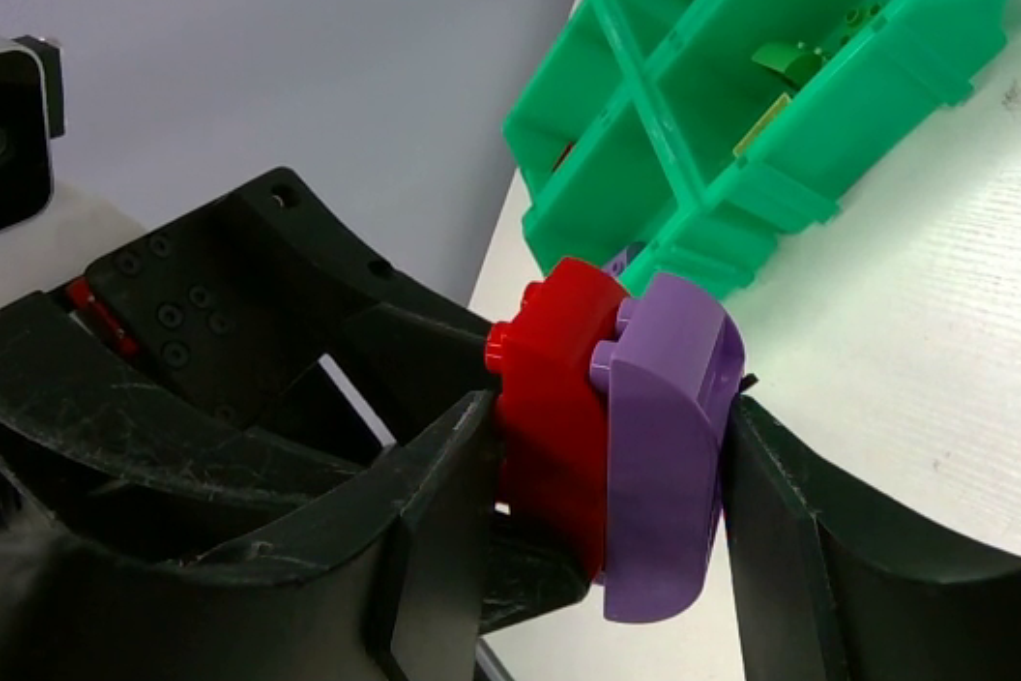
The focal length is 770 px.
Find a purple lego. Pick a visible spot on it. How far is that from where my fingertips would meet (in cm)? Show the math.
Where the fingertips would meet: pixel (608, 411), depth ≈ 14.9 cm
Purple lego: pixel (668, 376), depth ≈ 12.3 cm
Forward = object depth − fingertip depth = 12.3 − 14.9 = -2.6 cm
Right of the fingertips ≈ 1.0 cm
Down from the fingertips ≈ -0.9 cm
Total distance = √(forward² + right² + down²) = √((-2.6)² + 1.0² + (-0.9)²) = 2.9 cm
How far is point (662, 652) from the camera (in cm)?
44.1
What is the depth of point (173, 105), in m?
0.615
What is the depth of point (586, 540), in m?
0.144
